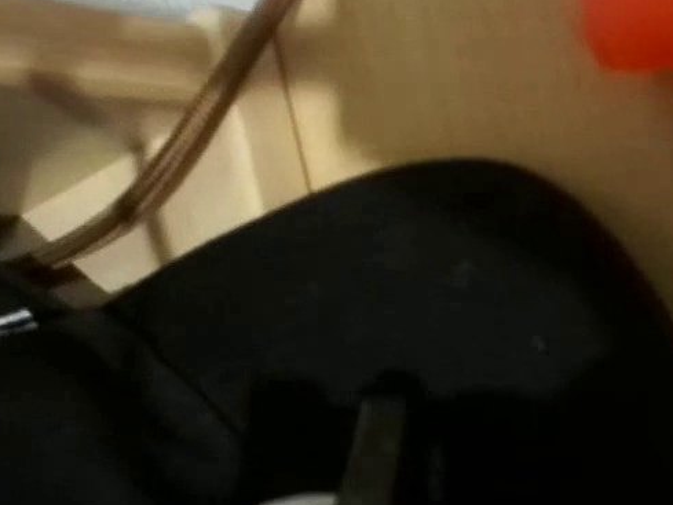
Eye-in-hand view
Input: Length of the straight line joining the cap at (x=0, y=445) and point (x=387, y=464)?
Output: about 7.9 cm
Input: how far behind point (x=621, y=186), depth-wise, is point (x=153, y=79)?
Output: about 4.0 cm
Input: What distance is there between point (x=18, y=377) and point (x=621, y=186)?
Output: about 11.2 cm
